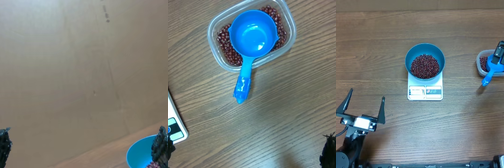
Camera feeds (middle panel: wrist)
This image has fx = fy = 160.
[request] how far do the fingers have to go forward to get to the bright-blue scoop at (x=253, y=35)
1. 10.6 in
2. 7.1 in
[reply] 1.
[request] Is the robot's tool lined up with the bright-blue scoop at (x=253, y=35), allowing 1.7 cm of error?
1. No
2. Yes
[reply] 1.
